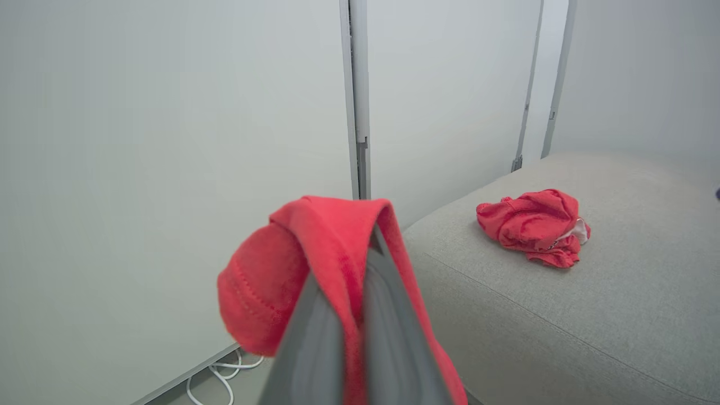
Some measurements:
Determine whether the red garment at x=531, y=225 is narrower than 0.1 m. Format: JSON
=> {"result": false}
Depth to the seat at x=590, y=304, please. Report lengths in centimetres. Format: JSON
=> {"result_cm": 37.7}
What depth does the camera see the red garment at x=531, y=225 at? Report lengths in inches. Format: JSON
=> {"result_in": 17.8}
